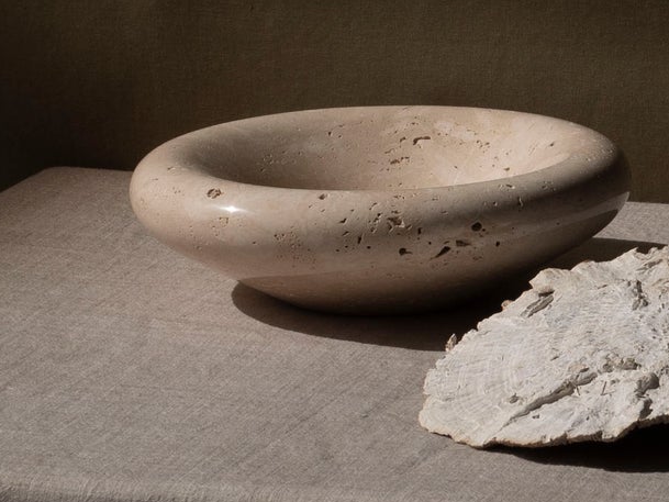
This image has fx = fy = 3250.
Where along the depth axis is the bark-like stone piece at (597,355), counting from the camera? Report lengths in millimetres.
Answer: 1525 millimetres
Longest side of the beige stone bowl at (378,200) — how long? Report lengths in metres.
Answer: 0.254 metres
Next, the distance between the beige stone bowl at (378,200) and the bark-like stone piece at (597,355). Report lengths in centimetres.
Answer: 18.0 centimetres
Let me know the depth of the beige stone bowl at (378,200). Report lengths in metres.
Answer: 1.648 metres
